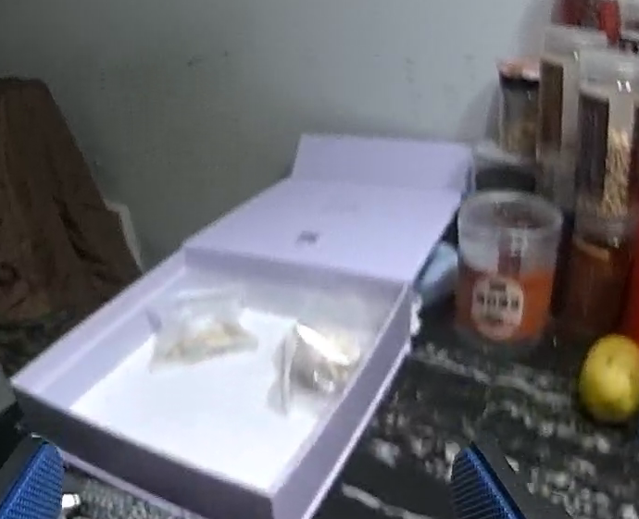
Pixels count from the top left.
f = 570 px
**Question:** Where along the depth axis is the spot at pixel (244,496), counting from the camera?
**Answer:** ~28.0 centimetres.

**Question:** Where along the depth axis is the spot at pixel (359,302), counting from the camera?
**Answer:** ~46.7 centimetres.

**Question:** Where along the depth axis is the spot at pixel (352,346), counting from the camera?
**Answer:** ~44.2 centimetres.

**Question:** Where along the depth axis is the spot at pixel (187,14), counting from the camera?
**Answer:** ~76.2 centimetres.

**Question:** Where along the depth axis is the spot at pixel (165,444), counting from the camera?
**Answer:** ~37.6 centimetres.

